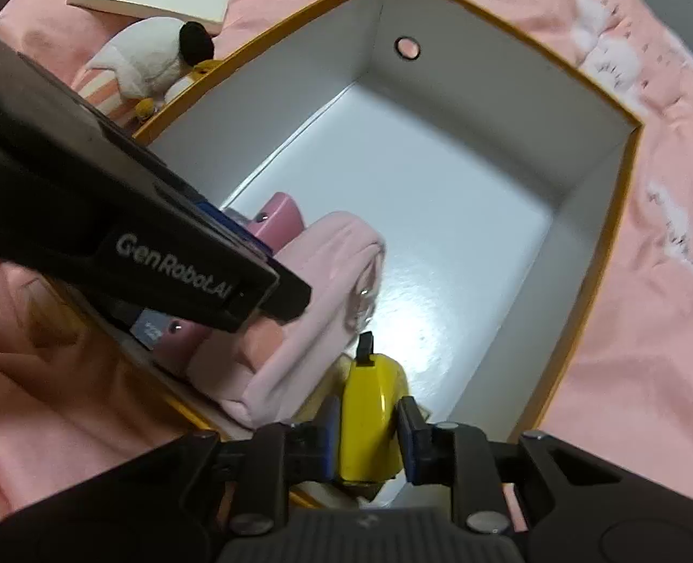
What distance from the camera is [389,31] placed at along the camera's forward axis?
0.874ft

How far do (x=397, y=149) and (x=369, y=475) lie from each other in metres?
0.24

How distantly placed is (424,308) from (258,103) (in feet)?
0.56

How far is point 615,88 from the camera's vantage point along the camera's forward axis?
0.35m

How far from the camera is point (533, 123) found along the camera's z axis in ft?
0.87

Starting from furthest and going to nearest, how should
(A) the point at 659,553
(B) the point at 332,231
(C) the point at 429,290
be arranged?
(C) the point at 429,290, (B) the point at 332,231, (A) the point at 659,553

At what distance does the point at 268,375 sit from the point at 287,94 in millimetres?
192

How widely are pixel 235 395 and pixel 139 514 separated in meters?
0.09

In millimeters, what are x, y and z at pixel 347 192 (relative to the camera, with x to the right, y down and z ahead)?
(1, -63, 282)

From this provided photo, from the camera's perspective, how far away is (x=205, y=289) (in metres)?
0.09

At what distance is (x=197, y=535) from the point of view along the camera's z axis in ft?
0.16

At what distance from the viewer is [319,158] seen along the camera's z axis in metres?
0.29

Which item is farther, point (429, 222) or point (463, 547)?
point (429, 222)

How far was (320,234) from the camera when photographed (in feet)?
0.56

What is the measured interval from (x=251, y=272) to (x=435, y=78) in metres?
0.26

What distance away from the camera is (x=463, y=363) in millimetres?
248

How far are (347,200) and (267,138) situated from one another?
0.07 m

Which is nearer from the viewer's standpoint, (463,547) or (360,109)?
(463,547)

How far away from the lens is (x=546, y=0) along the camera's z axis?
398 mm

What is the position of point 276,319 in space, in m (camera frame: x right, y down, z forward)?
(-0.025, 0.013, 0.143)

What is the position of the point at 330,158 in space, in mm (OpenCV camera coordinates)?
(-12, -92, 292)

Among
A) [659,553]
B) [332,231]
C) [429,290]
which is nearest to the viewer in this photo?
[659,553]

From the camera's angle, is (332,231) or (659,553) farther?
(332,231)
